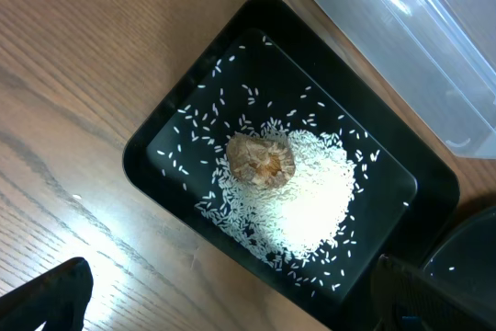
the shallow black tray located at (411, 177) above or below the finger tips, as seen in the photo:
Above.
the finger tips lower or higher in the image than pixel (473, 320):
Higher.
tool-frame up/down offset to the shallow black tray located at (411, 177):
0.079 meters down.
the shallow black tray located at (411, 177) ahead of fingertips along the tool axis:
0.210 meters.
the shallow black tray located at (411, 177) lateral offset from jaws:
0.191 meters to the right.
